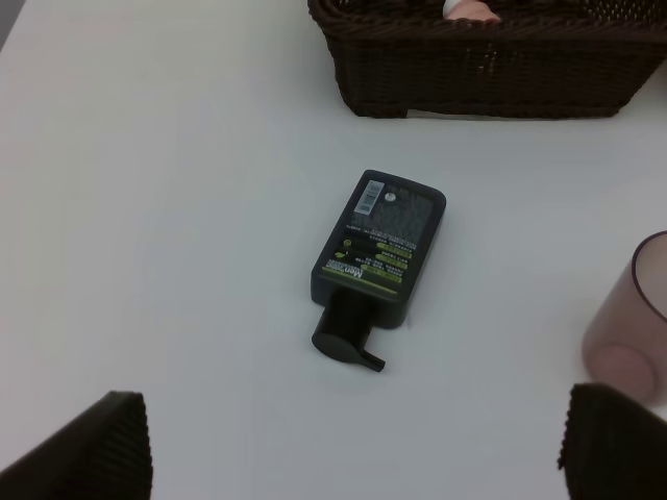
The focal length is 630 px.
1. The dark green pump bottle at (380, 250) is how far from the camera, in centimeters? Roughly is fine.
41cm
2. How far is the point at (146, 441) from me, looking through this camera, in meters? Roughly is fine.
0.12m
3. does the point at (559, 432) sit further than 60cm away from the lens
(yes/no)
No
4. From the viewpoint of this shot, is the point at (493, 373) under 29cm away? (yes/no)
No
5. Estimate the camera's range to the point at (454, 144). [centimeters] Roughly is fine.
52cm
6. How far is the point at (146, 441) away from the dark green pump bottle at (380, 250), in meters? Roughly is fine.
0.30m
